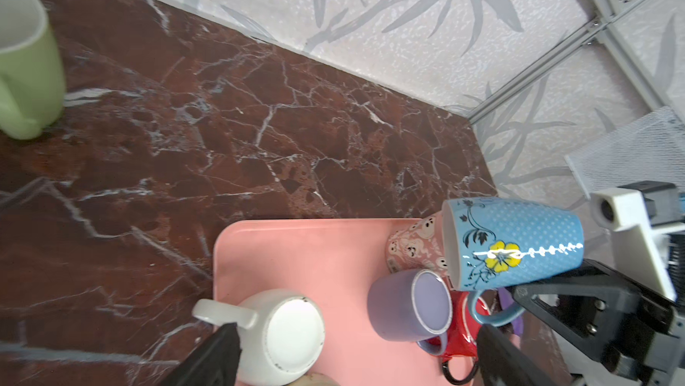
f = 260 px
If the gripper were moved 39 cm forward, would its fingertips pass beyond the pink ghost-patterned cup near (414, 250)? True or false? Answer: true
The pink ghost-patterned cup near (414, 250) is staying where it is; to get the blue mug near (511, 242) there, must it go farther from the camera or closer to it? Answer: farther
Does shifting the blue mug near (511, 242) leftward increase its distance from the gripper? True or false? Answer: false
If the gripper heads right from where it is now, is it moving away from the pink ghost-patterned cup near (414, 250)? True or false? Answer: false
